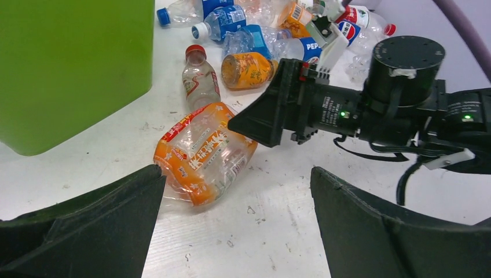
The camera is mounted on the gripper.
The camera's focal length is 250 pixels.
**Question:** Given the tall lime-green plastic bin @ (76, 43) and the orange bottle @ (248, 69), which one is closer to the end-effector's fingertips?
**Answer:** The tall lime-green plastic bin

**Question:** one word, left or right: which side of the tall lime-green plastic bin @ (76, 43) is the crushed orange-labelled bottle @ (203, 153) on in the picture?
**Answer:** Right

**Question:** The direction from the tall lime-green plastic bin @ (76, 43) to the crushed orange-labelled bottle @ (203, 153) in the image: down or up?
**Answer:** Down

